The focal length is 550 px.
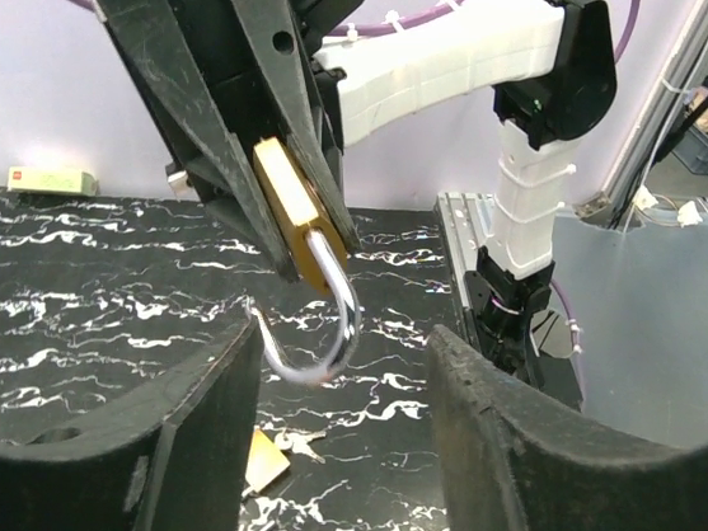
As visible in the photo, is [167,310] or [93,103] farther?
[93,103]

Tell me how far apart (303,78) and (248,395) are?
4.91 inches

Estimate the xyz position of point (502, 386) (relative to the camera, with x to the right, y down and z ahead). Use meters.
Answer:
(0.026, 0.022, 0.098)

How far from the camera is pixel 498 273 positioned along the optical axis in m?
0.64

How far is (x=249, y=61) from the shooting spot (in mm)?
221

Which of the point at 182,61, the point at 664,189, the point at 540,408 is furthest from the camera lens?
the point at 664,189

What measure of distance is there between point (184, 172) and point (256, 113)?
43mm

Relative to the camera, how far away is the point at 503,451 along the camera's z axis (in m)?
0.07

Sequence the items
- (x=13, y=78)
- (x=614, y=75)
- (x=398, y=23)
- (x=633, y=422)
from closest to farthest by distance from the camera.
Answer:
(x=398, y=23) → (x=614, y=75) → (x=633, y=422) → (x=13, y=78)

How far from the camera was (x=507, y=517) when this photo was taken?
7.3 centimetres

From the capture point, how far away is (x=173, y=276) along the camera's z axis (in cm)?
76.5

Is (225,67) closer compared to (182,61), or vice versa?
(182,61)

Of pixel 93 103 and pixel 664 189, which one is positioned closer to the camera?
pixel 93 103

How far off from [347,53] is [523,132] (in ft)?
0.65

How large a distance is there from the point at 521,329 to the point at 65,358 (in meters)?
0.56

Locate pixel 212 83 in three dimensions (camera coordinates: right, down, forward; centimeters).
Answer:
(-5.7, -7.4, 22.2)

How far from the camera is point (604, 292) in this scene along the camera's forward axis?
822mm

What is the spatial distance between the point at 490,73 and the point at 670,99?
557mm

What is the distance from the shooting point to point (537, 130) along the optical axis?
1.504 feet

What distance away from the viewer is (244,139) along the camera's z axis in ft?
0.77

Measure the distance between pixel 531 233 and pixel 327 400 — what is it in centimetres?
29.9

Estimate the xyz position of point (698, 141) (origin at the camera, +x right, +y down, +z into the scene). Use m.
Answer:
(1.531, -0.551, 2.438)

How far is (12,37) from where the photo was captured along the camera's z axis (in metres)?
0.73
